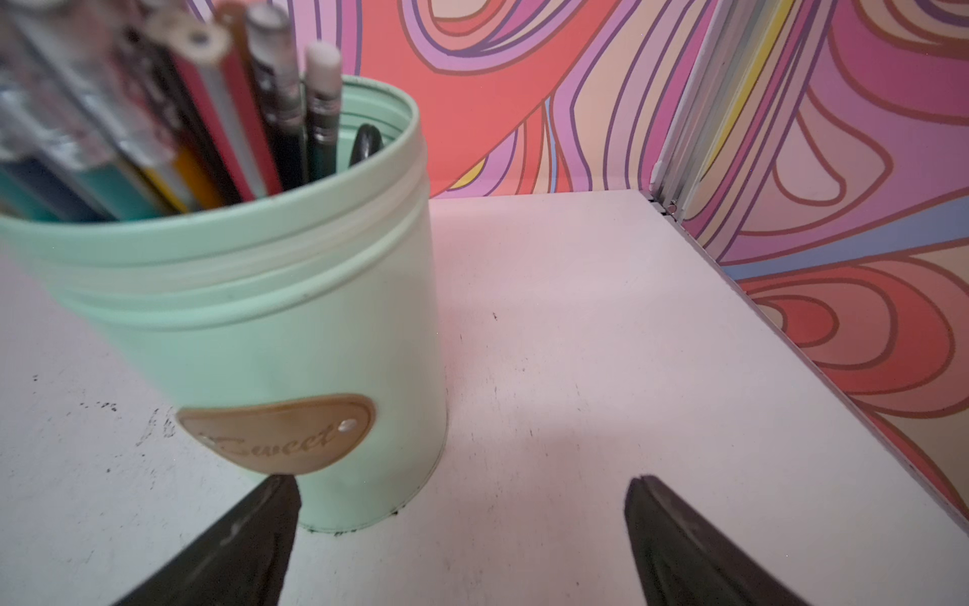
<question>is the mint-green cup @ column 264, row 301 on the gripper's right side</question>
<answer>no</answer>
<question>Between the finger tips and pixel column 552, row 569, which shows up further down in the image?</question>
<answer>pixel column 552, row 569</answer>
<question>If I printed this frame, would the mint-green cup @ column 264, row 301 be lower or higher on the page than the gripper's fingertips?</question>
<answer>higher</answer>
